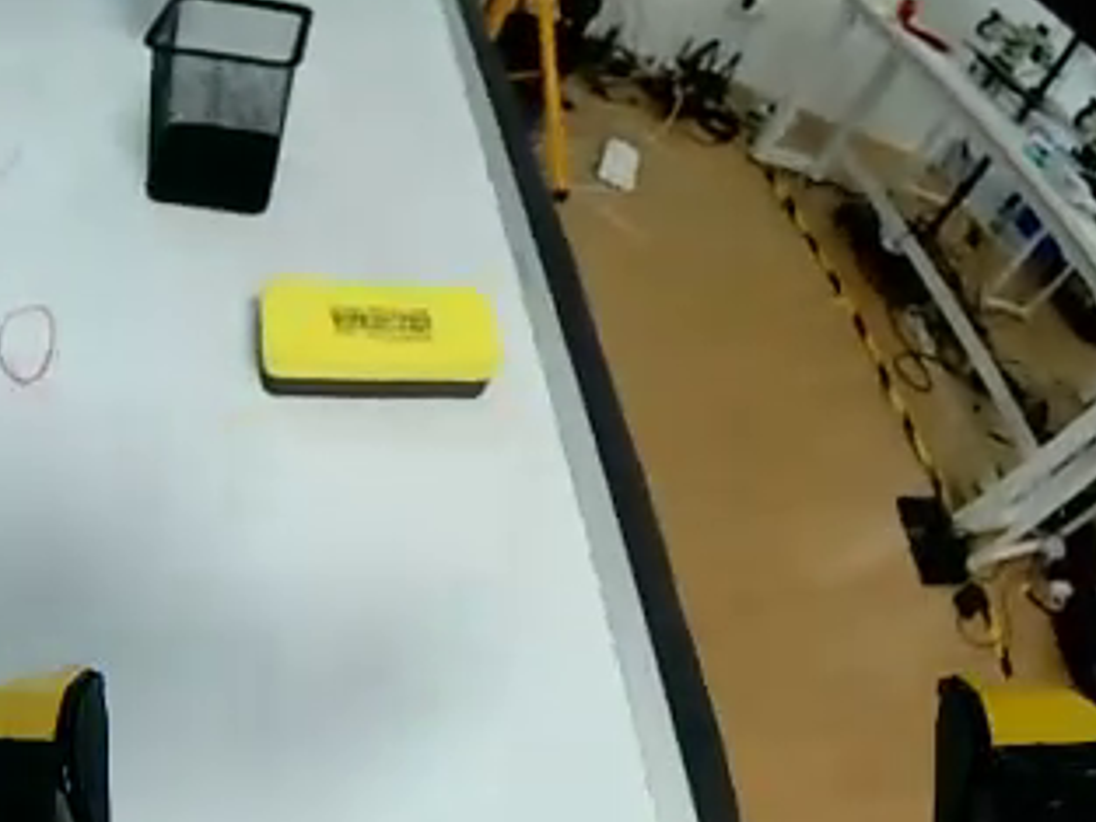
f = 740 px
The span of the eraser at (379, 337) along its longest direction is 4.3 inches.
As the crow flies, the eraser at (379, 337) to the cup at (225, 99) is 5.6 inches.
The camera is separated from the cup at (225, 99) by 12.7 inches.
